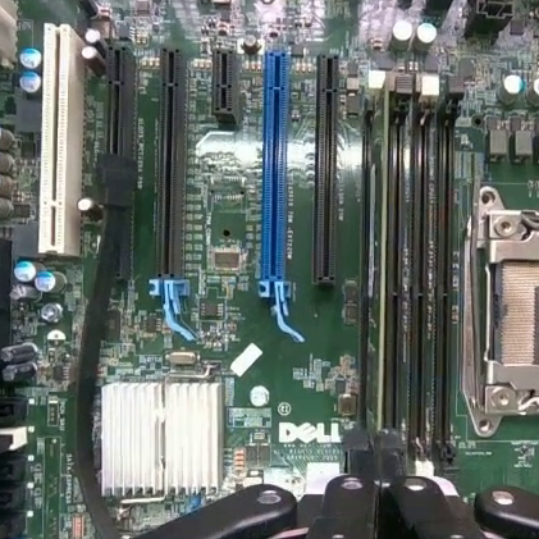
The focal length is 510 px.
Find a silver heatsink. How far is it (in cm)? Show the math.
Position in the image: (163, 438)
Edges: (101, 439), (223, 439)
Size in pixels = 223 - 101 = 122 px
Real size ~ 4.6 cm
Depth = focal length * real size / size in pixels = 510 * 4.6 / 122 = 19.2 cm
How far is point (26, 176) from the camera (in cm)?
19.8
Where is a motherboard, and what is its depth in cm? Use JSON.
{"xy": [416, 209], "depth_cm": 20.5}
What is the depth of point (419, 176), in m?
0.205
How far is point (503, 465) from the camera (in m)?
0.209
